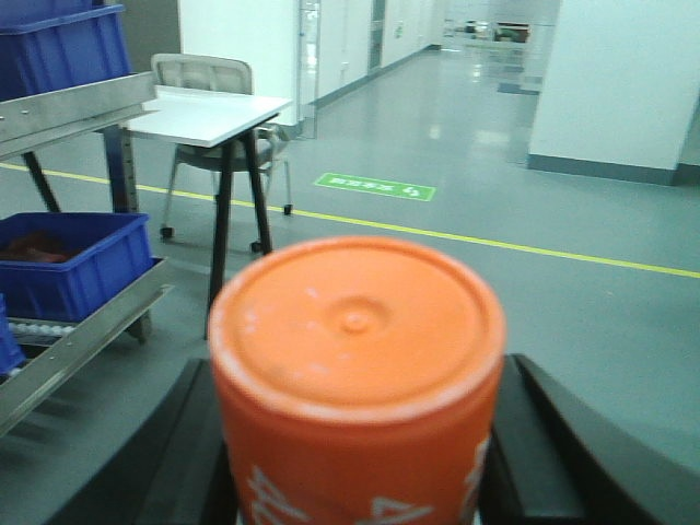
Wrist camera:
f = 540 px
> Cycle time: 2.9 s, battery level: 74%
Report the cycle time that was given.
2.9 s
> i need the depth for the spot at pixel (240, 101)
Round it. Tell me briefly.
201 cm, roughly.
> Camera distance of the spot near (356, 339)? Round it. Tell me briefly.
Roughly 8 cm from the viewpoint.
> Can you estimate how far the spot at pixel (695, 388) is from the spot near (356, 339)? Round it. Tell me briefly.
approx 198 cm
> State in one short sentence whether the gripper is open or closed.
The gripper appears to be closed around an orange object.
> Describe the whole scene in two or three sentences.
A rounded orange object with white markings fills the foreground, with dark gripper parts on either side of it. Behind it is a bright indoor space with a grey floor, a yellow floor line and a green floor sign. On the left are blue bins on metal shelving, next to a white table and a chair.
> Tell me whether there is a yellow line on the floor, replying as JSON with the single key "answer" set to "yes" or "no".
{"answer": "yes"}
